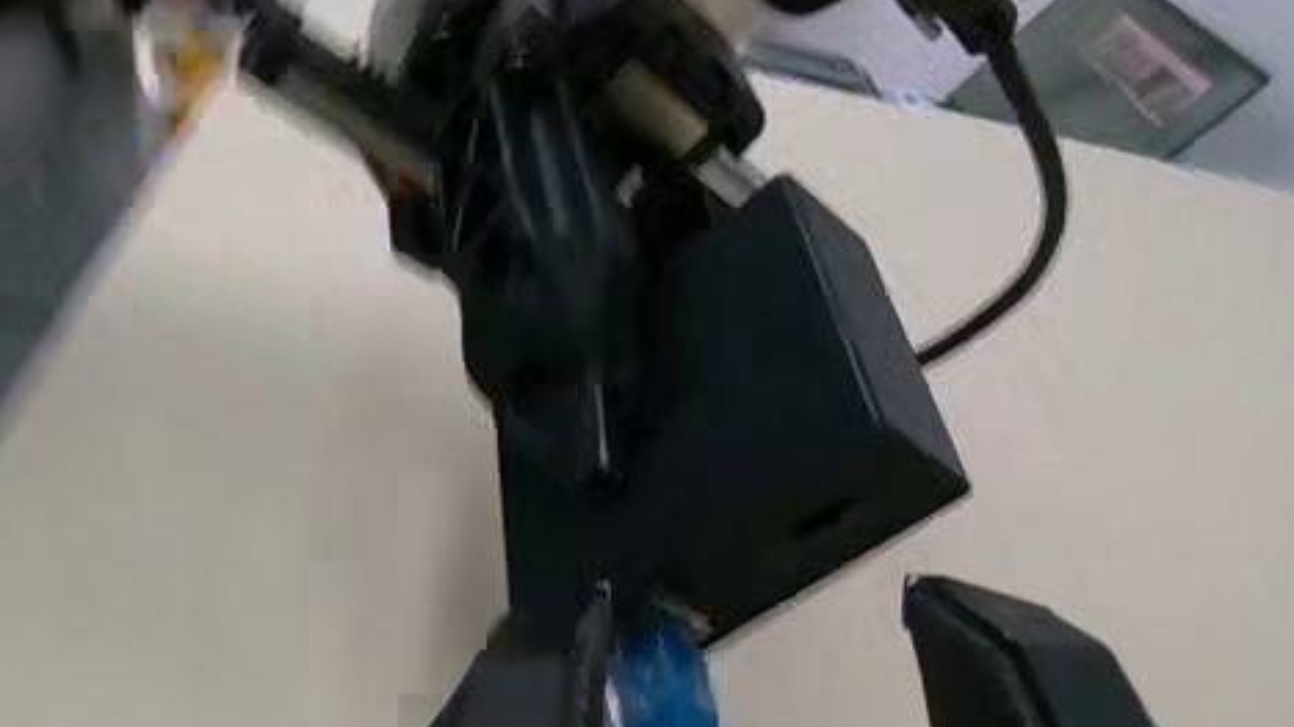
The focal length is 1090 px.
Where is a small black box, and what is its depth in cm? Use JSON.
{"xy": [789, 446], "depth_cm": 12.8}
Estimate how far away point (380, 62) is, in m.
0.177
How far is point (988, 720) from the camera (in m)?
0.079
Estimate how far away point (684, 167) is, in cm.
17.5
